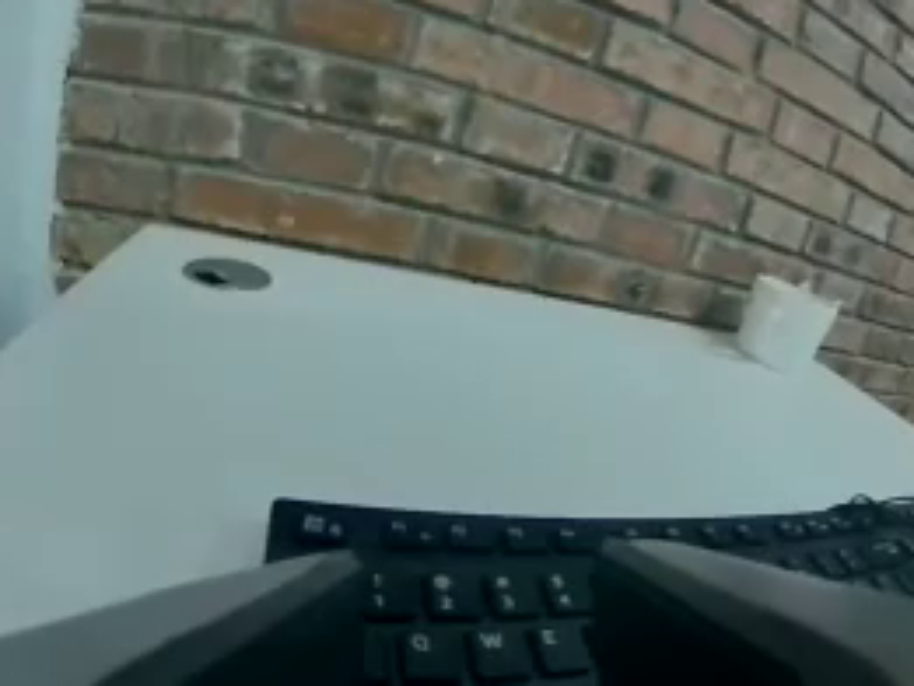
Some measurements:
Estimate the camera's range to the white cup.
52.2 centimeters.
